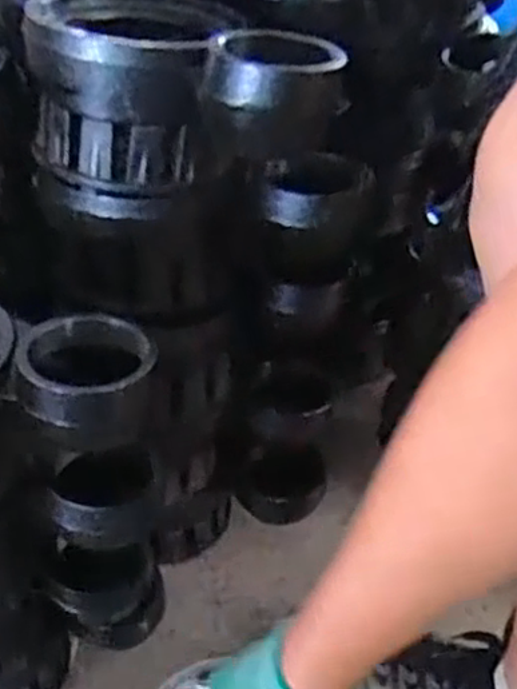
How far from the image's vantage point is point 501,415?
357 millimetres

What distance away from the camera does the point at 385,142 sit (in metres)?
0.758

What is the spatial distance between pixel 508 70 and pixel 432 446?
0.332m

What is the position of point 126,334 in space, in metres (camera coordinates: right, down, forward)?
(-0.075, -0.005, 0.483)

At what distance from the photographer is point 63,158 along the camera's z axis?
581mm

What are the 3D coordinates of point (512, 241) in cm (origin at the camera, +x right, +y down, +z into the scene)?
(11.5, -4.5, 43.9)

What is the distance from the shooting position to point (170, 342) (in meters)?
0.640

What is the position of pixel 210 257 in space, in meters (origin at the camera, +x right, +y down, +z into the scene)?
(-0.036, -0.060, 0.626)

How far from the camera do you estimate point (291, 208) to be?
57.2 centimetres

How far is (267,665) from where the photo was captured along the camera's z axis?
47.7cm

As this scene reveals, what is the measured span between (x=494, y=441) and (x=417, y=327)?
21.13 inches

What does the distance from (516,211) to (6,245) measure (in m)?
0.369

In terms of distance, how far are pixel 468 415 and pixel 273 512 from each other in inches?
15.18

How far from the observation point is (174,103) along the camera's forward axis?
1.763 ft

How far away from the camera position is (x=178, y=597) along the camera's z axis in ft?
2.385

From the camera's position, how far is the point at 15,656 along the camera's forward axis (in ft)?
1.879

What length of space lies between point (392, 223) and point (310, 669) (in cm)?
49.1

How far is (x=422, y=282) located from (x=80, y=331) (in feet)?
1.508
